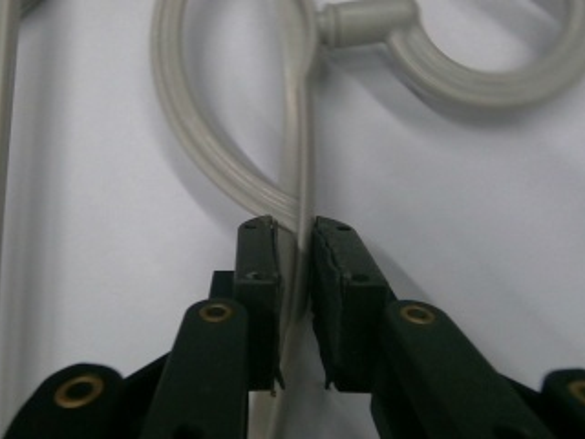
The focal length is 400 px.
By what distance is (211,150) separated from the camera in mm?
100

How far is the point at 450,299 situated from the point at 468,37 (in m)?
0.088

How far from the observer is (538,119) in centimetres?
13.1

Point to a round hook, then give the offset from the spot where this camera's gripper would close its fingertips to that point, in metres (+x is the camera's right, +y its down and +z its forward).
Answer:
[498, 88], offset (0.065, -0.047, 0.015)

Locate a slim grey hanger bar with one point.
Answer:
(297, 192)

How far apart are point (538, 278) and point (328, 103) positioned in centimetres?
8.0

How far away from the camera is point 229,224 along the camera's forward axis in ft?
0.393

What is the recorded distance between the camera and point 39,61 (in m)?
0.136

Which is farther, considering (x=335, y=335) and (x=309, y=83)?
(x=309, y=83)

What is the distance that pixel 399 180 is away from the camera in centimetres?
12.5

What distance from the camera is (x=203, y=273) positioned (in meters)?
0.116

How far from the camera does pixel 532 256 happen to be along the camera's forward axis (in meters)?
0.119

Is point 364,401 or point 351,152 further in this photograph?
point 351,152

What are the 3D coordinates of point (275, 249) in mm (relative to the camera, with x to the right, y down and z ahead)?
(-4, 6, 82)

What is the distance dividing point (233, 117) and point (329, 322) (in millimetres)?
80

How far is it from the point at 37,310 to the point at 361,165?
108 mm

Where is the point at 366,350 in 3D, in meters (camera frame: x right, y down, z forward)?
(0.013, 0.023, 0.073)

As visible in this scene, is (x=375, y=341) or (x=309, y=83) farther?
(x=309, y=83)

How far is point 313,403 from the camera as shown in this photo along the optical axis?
10.6 cm
